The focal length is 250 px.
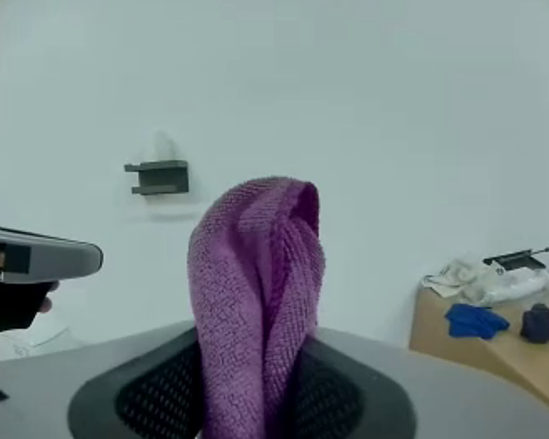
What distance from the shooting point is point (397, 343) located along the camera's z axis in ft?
2.662

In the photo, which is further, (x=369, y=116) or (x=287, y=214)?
(x=369, y=116)

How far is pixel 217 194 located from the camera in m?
0.722

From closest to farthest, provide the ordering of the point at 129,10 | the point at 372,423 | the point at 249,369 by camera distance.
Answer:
1. the point at 372,423
2. the point at 249,369
3. the point at 129,10

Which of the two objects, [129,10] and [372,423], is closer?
[372,423]

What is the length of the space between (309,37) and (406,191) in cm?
54.3

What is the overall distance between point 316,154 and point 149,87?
0.552m

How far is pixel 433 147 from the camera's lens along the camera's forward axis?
0.704 metres

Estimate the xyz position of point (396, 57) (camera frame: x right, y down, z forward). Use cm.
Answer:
(38.4, -48.7, 65.8)

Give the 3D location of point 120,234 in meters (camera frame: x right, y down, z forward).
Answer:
(-0.498, 0.054, 0.736)

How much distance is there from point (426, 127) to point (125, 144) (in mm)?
934

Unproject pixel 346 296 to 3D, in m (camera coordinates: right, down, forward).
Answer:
(0.227, 0.242, 0.778)

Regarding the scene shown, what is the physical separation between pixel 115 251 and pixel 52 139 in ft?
1.574

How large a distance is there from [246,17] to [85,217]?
841mm

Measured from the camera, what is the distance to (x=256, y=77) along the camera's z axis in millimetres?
666

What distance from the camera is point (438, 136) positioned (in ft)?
2.289

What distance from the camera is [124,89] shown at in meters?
0.660

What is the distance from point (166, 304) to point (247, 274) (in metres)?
0.820

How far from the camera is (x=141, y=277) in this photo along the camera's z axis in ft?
2.491

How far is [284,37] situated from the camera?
646 millimetres

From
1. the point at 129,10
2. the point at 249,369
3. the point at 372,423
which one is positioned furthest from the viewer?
the point at 129,10

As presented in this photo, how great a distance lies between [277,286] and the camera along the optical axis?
0.265ft
